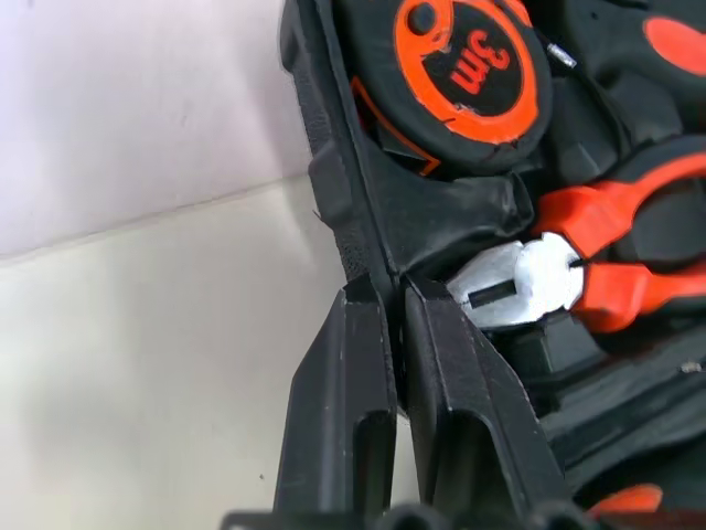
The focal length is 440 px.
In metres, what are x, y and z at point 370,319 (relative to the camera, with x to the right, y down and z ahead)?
(0.003, 0.009, 0.075)

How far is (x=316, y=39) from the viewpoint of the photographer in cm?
9.5

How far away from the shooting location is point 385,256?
0.092 meters

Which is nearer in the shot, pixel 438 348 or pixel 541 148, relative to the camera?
pixel 438 348

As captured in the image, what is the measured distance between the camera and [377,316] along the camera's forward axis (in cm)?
7.7

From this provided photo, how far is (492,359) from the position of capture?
2.70 inches

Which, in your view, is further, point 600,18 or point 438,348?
point 600,18

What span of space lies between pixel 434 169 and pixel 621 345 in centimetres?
6.6

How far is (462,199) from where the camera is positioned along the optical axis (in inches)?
4.06

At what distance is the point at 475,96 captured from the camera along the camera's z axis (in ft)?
0.340

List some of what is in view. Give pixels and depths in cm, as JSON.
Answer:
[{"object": "tape measure", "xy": [463, 67], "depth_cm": 10.3}]

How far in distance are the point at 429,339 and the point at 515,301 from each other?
0.139 feet

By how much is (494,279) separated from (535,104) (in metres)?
0.047

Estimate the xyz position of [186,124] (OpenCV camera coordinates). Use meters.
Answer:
(-0.050, -0.043, 0.131)

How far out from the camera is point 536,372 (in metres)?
0.102

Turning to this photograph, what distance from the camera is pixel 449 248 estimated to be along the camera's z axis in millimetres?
101

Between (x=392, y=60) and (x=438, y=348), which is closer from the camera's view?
(x=438, y=348)

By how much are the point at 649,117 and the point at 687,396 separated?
0.080 meters
